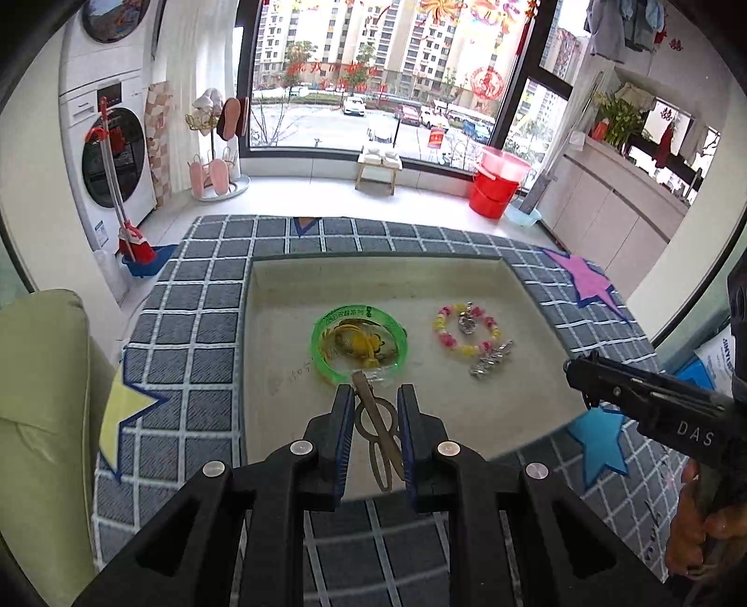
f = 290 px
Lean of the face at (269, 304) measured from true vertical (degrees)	88
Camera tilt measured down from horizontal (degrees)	45
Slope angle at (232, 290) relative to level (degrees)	0
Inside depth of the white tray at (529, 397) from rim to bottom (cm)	2
